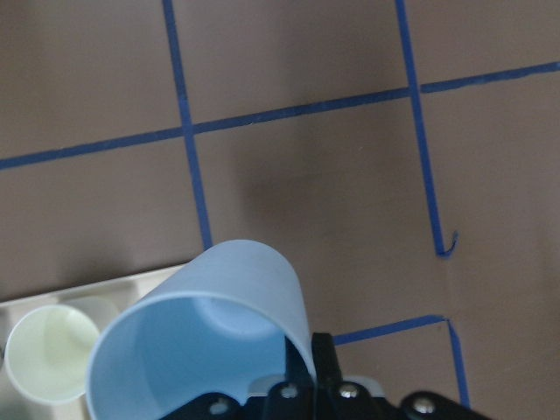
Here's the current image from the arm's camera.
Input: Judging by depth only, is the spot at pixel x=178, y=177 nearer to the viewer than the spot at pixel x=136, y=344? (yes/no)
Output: No
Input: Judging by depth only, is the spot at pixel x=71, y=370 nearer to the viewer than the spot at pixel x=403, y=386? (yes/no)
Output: Yes
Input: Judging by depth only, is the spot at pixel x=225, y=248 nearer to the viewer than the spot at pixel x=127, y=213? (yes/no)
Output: Yes
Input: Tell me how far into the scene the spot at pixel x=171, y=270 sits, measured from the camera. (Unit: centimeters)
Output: The camera is 40.9 cm from the spot at pixel x=171, y=270.
